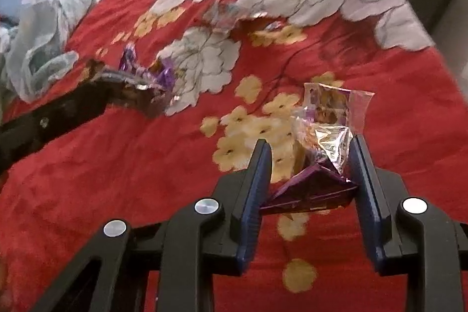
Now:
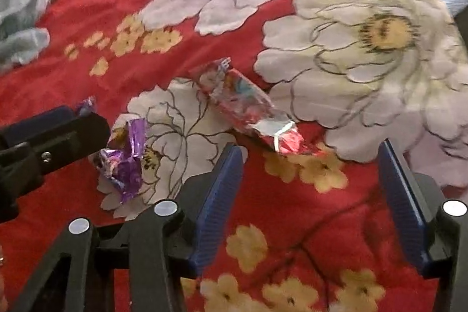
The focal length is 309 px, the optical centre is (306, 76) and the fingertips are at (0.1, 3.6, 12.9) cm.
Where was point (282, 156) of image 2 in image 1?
[262, 34]
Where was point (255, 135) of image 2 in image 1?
[242, 23]
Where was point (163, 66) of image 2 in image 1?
[176, 27]
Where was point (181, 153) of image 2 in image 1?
[199, 60]
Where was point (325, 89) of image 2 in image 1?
out of view
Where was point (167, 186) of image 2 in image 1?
[192, 82]
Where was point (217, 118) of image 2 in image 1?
[218, 35]
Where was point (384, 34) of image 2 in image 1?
out of view
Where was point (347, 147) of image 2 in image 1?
[302, 19]
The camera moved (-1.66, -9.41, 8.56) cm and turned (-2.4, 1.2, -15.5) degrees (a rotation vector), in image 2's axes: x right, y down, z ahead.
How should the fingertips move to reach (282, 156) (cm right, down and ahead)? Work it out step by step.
In image 1: (262, 34)
Lens distortion: small
Corrected for the turn = (262, 34) rotated by (2.4, -1.2, 15.5) degrees = (270, 10)
Shift in y = 10 - 156 = -146 px
Pixels from centre = 10 - 76 = -66 px
Depth = (focal length * move down - pixels from centre * move ahead) / shift = (309 * (-9.41) - (-66) * 8.56) / (-146) = (-2907.69 - (-564.96)) / (-146) = -2342.73 / (-146) = 16.0 cm
Right of the camera = (x - centre x) * depth / focal length = (282 - 306) * 16.0 / 309 = -1.2 cm
Down from the camera = (y - centre y) * depth / focal length = (156 - 76) * 16.0 / 309 = 4.1 cm
From the fingertips = (right, down, depth) - fingertips = (-1.2, 4.1, 16.0) - (0.1, 3.6, 12.9) = (-1.3, 0.5, 3.1) cm
Between the fingers? no
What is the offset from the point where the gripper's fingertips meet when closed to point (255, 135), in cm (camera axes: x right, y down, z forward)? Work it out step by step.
In image 1: (242, 23)
Lens distortion: small
Corrected for the turn = (242, 23) rotated by (2.4, -1.2, 15.5) degrees = (253, -7)
Shift in y = -7 - 135 = -142 px
Pixels from centre = -7 - 76 = -83 px
Depth = (focal length * move down - pixels from centre * move ahead) / shift = (309 * (-9.41) - (-83) * 8.56) / (-142) = (-2907.69 - (-710.48)) / (-142) = -2197.21 / (-142) = 15.5 cm
Right of the camera = (x - centre x) * depth / focal length = (255 - 306) * 15.5 / 309 = -2.6 cm
Down from the camera = (y - centre y) * depth / focal length = (135 - 76) * 15.5 / 309 = 3.0 cm
From the fingertips = (right, down, depth) - fingertips = (-2.6, 3.0, 15.5) - (0.1, 3.6, 12.9) = (-2.7, -0.6, 2.6) cm
Between the fingers? no
